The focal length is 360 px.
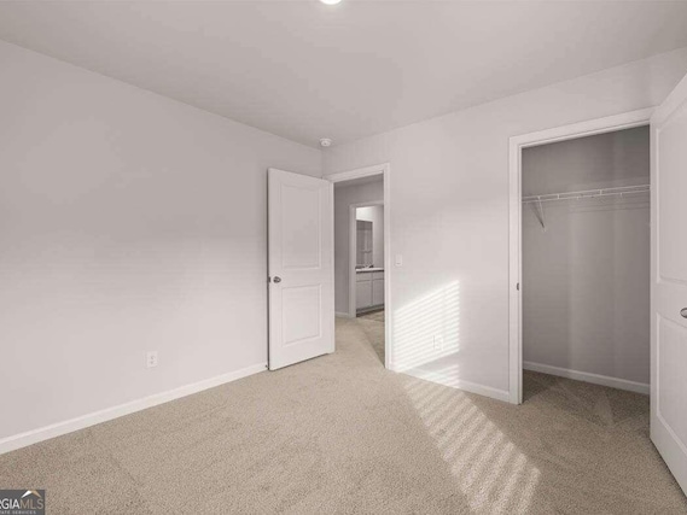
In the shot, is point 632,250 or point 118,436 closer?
point 118,436

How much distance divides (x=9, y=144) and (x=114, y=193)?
23.1 inches

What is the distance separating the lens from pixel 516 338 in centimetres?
275

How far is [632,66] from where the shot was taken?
7.43ft

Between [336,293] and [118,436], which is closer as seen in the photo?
[118,436]

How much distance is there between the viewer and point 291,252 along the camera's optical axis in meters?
3.77

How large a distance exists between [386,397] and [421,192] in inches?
71.9

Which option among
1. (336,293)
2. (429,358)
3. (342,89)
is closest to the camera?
(342,89)

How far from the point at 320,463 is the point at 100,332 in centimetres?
177

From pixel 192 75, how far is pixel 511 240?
104 inches

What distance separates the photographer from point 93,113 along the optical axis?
8.23 feet

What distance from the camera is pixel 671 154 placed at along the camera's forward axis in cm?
181

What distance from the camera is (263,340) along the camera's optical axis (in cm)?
362

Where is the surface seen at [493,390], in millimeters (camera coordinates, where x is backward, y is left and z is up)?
(-2869, -1218, -1078)

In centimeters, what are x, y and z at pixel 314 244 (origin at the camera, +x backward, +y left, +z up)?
(-400, 32, 15)

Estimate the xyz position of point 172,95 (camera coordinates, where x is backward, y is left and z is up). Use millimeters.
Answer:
(-2873, 1347, 1276)

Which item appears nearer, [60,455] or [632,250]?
[60,455]

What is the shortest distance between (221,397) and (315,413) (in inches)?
33.6

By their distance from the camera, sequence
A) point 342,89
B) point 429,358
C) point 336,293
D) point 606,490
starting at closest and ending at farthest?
point 606,490
point 342,89
point 429,358
point 336,293

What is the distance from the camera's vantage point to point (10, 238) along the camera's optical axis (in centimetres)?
218

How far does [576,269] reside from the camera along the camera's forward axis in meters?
3.25

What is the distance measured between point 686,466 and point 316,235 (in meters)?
3.30

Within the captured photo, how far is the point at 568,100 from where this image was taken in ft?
8.27
